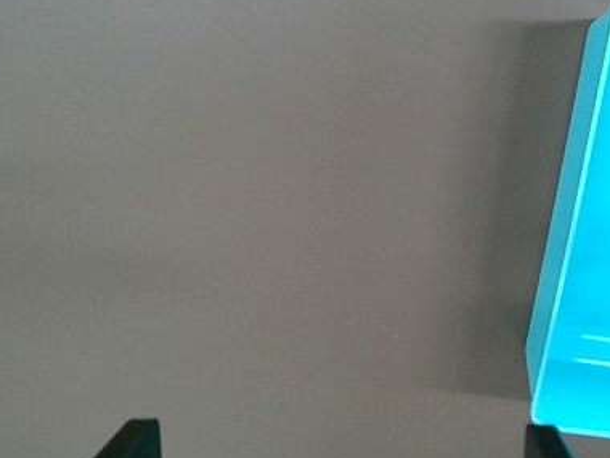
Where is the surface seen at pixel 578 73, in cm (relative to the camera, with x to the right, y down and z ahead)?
(22.0, -12.6, 47.2)

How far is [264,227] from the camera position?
560 mm

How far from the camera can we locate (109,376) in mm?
634

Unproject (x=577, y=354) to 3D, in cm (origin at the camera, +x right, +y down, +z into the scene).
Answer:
(24.5, 11.4, 53.6)

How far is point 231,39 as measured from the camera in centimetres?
51.9

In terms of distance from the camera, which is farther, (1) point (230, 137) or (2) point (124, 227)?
(2) point (124, 227)

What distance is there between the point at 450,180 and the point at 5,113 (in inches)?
15.41

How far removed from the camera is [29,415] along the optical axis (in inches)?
26.12

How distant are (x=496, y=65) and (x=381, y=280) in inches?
8.26

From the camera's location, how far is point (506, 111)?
492 mm

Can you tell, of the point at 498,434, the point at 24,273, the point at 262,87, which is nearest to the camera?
the point at 262,87

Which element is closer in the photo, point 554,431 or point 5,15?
point 554,431

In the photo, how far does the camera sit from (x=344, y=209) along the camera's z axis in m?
0.541

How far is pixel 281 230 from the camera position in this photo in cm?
55.8

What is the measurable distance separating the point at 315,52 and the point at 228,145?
0.109 m

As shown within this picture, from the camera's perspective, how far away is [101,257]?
23.57 inches

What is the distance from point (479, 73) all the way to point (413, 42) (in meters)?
0.059
